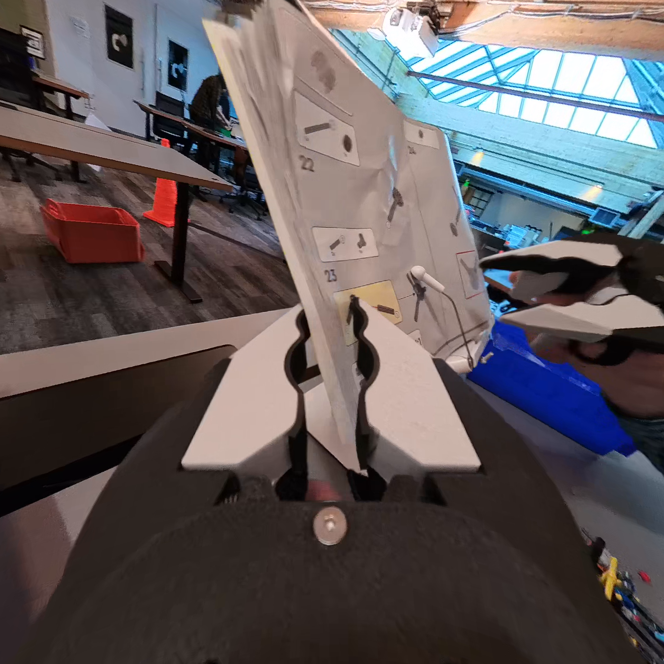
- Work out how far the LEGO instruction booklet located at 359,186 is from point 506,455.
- 156 mm
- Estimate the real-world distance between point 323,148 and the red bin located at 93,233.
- 2165 mm
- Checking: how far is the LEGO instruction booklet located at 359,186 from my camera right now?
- 166 mm
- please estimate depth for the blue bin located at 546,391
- 522 mm
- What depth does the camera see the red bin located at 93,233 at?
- 1685 mm
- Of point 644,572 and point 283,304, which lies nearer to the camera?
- point 644,572
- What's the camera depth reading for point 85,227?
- 1644 mm
